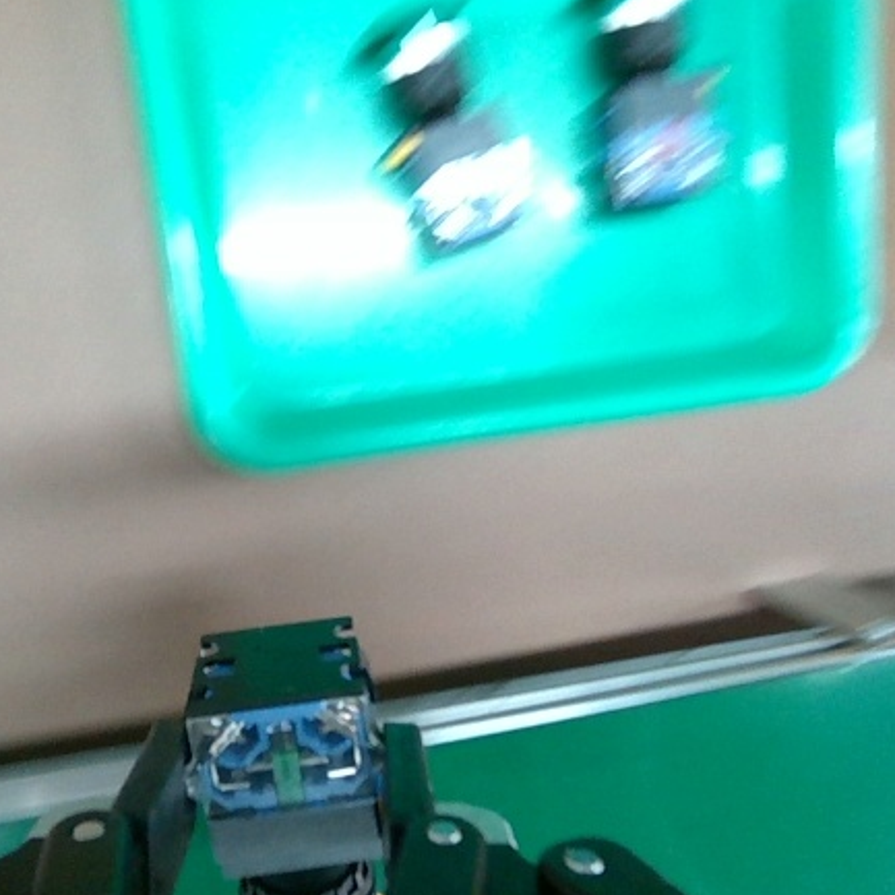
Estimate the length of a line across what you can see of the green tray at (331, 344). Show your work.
Physical size ~ 25.7 cm
Edges: (162, 225), (875, 225)
Size in the image = 875 - 162 = 713 px
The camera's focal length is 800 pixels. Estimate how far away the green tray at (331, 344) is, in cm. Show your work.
Depth = focal length * physical size / size in the image = 800 * 25.7 / 713 = 28.8 cm
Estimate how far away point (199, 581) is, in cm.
31.5
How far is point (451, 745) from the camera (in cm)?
26.2
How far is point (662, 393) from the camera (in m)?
0.299
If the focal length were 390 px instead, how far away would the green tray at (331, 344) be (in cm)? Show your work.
Depth = focal length * physical size / size in the image = 390 * 25.7 / 713 = 14.1 cm
